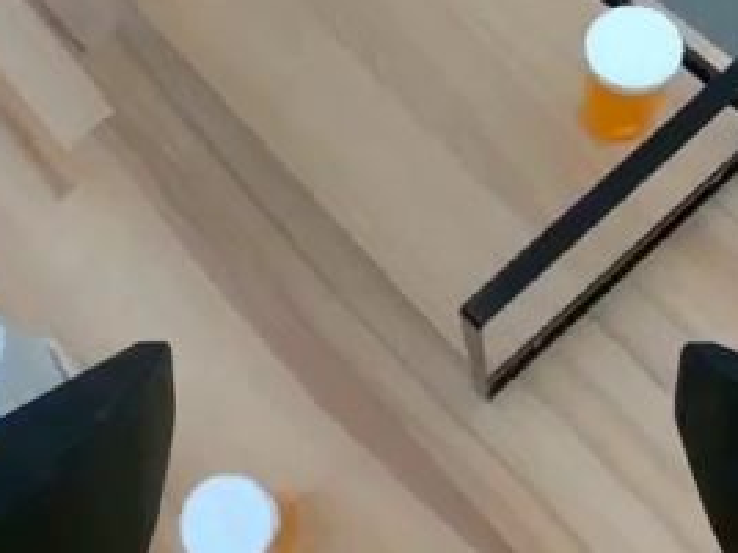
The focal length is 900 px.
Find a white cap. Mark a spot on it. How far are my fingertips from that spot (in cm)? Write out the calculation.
Where the fingertips would meet: pixel (434, 375), depth ~ 10.9 cm
White cap: pixel (637, 37), depth ~ 42.1 cm
Ahead = object depth - fingertip depth = 42.1 - 10.9 = 31.2 cm
Right of the fingertips ~ 12.6 cm
Down from the fingertips ~ -10.6 cm
Straight-line distance = sqrt(ahead**2 + right**2 + down**2) = sqrt(31.2**2 + 12.6**2 + (-10.6)**2) = 35.3 cm
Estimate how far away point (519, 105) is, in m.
0.494
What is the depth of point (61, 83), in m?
0.600
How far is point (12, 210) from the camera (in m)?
0.573
